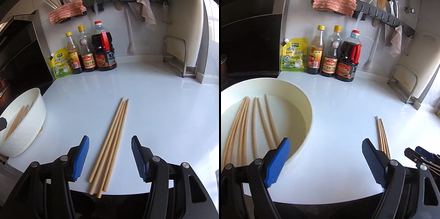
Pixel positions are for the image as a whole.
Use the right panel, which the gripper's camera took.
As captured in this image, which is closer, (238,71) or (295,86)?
(295,86)

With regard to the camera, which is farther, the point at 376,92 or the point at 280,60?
the point at 376,92

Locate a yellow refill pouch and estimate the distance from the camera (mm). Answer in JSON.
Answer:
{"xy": [293, 55], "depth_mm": 499}

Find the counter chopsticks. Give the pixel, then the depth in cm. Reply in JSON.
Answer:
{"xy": [382, 133], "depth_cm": 32.3}

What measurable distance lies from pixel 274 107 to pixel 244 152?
0.502ft

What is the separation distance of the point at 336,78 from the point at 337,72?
0.036 metres

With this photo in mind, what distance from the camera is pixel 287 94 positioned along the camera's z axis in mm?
307

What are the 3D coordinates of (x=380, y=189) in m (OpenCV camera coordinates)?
(0.115, 0.182, 0.192)

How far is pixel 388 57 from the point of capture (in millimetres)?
578

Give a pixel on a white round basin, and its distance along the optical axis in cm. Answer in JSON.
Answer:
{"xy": [266, 145], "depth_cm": 20.0}

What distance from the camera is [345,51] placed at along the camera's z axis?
0.468 metres

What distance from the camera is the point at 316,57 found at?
481 mm

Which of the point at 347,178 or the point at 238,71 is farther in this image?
the point at 238,71

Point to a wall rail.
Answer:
(382,16)

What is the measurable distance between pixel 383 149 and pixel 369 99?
0.243 m

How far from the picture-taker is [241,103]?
0.861ft

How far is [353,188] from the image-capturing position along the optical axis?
0.192m

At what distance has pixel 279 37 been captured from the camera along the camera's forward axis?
15.07 inches

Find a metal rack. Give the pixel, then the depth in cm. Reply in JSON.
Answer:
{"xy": [416, 83], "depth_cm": 45.1}

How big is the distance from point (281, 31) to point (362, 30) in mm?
402

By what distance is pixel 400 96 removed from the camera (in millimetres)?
583

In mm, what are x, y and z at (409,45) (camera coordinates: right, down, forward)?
(484, -389, 476)
